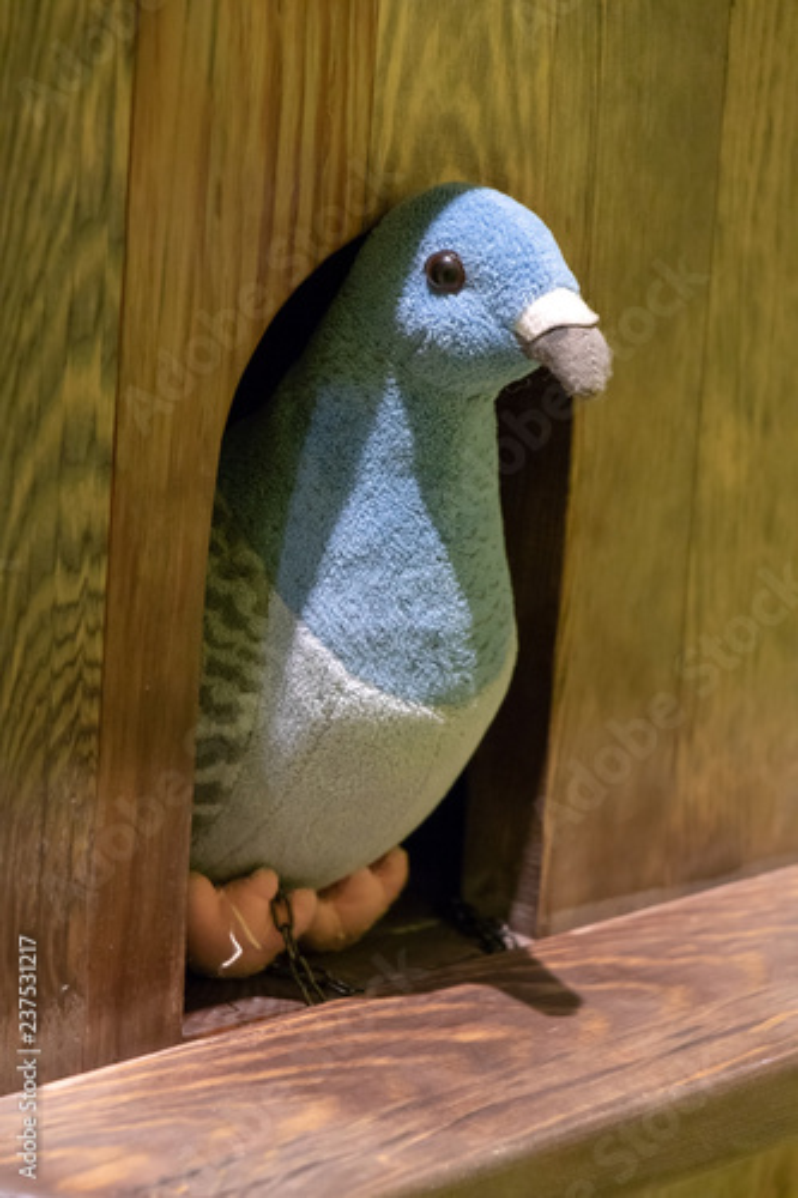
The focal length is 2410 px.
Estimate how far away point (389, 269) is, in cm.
75.7
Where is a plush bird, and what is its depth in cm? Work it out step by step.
Pixel: (370, 573)
Edge pixels: (248, 969), (485, 192)
Size in the image = sqrt((485 - 248)^2 + (969 - 192)^2) = 812 px
True size ≈ 26.0 cm
Depth = focal length * true size / size in the image = 2410 * 26.0 / 812 = 77.2 cm
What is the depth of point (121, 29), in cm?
68.7
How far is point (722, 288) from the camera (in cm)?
86.2
